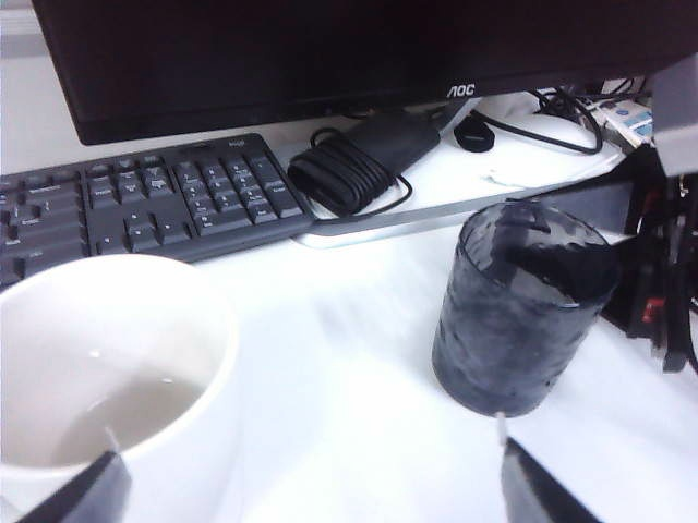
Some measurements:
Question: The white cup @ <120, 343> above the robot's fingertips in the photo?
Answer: yes

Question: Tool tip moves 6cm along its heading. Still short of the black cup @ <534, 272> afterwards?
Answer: yes

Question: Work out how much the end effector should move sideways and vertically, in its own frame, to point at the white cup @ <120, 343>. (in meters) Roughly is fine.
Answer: left 0.09 / down 0.05

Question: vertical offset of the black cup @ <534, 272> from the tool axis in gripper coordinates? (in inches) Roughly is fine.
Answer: down 2

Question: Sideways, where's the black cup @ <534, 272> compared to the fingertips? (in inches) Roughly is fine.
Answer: right 4

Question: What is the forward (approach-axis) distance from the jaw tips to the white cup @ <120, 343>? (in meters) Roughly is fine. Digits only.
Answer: 0.10

